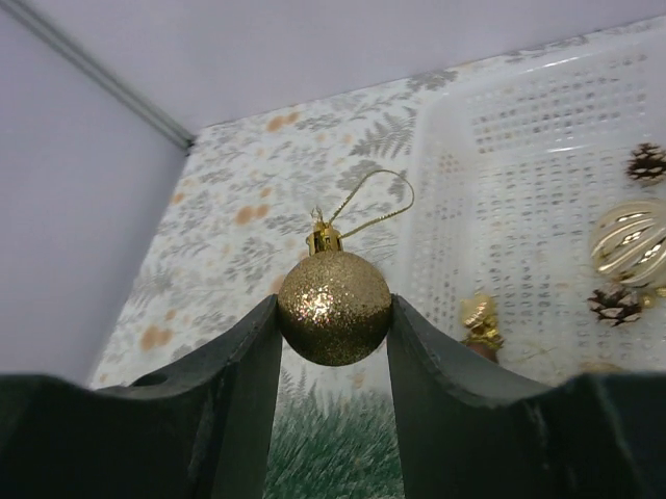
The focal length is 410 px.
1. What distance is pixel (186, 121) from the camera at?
92.2 cm.
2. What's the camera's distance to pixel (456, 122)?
47.6 cm.
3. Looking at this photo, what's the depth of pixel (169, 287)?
73.1 cm.
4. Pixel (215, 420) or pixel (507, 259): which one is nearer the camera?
Pixel (215, 420).
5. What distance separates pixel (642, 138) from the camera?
42.3 cm.
